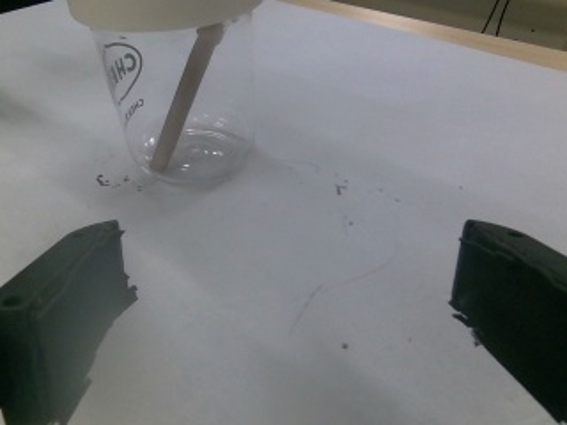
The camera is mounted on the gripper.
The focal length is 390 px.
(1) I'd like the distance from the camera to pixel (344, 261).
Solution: Approx. 17.1 centimetres.
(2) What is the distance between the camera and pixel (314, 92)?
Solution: Approx. 28.1 centimetres.
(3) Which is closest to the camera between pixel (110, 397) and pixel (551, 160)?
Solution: Pixel (110, 397).
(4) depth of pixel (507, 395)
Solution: Approx. 13.2 centimetres.
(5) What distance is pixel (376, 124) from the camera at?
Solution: Approx. 25.0 centimetres.
